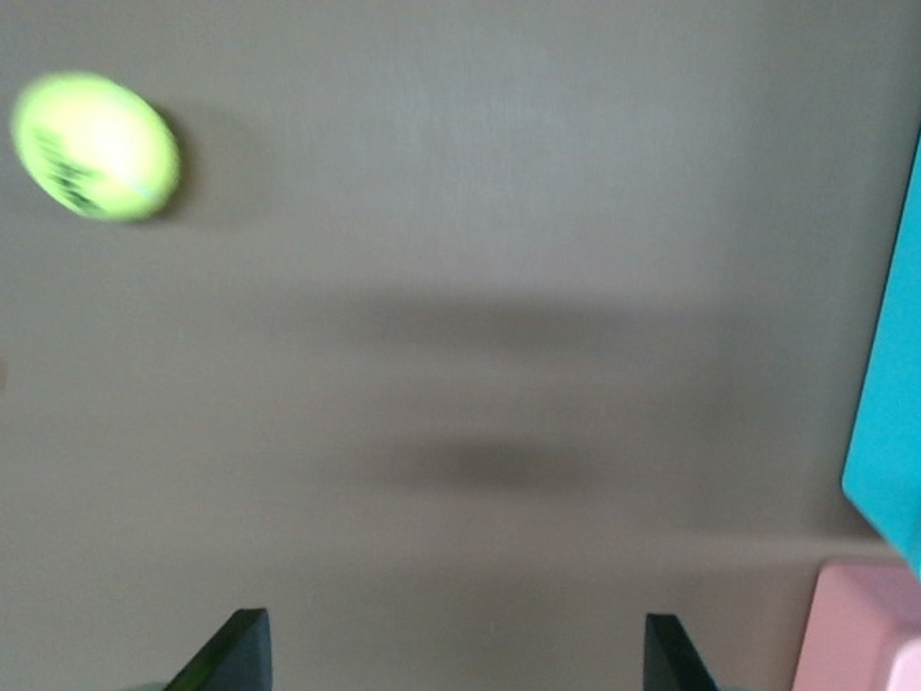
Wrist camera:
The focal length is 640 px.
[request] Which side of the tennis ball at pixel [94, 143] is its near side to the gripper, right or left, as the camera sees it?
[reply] right
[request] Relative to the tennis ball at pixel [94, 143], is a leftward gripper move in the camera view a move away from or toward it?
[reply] toward
